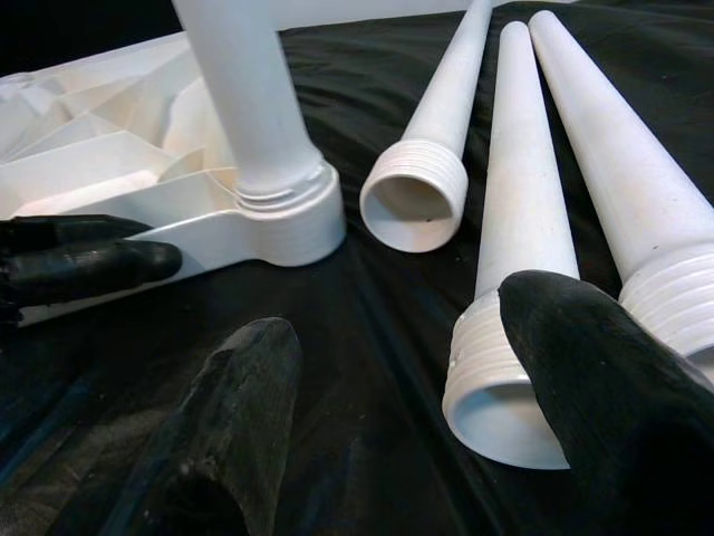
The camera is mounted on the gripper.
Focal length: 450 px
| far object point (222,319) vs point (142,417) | point (222,319) |
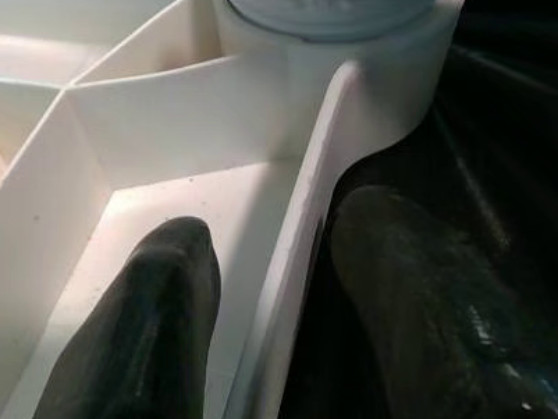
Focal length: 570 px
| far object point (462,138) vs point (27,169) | point (462,138) |
